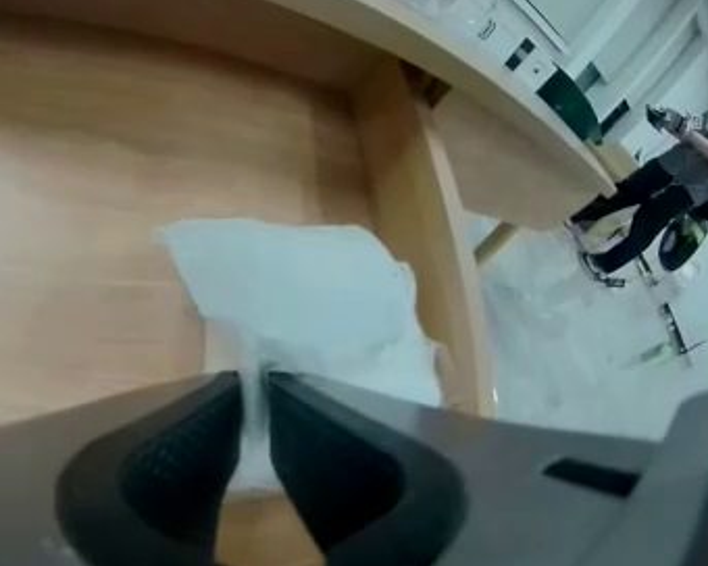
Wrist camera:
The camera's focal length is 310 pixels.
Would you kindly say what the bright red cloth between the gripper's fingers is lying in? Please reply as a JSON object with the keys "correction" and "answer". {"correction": "The cloth-like item is white, not bright red.", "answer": "It is lying in a drawer."}
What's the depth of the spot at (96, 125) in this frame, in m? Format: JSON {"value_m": 0.12}
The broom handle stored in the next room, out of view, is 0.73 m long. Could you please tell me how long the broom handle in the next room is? The broom handle in the next room is 0.73 m long.
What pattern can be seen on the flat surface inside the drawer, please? A faint wood grain
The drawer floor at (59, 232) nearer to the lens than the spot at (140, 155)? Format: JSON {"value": true}
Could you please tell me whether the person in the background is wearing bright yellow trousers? No, the person's trousers are dark.
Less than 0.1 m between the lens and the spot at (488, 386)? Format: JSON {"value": false}
